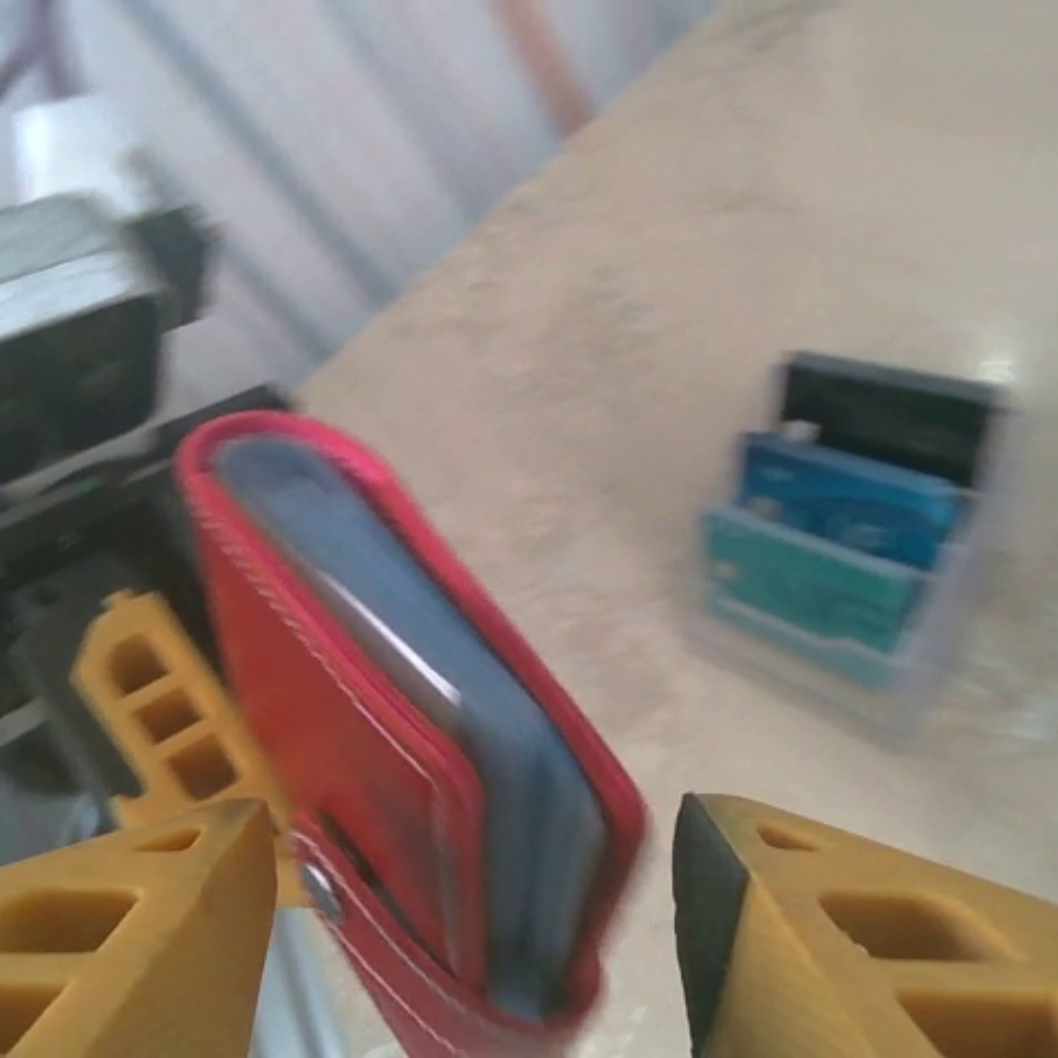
The estimated depth of the card holder at <382, 787> from the camera is ten centimetres.
In reality, the blue credit card at <878, 508> is three centimetres wide.
In real life, the blue credit card at <878, 508> is about eight centimetres long.
The card holder at <382, 787> and the blue credit card at <878, 508> sit about twenty-eight centimetres from each other.
